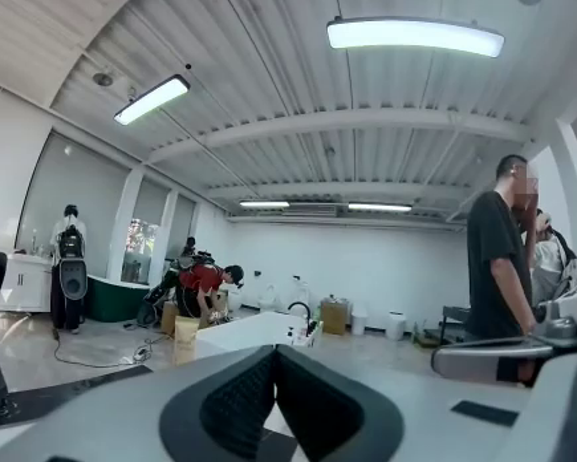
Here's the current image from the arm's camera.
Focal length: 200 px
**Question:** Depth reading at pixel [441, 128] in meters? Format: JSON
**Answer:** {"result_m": 1.74}

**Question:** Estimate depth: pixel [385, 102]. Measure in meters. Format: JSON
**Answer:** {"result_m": 1.84}

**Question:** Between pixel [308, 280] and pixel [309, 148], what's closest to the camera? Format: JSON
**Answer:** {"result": "pixel [309, 148]"}

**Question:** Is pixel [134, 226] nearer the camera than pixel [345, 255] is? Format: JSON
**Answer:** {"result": true}

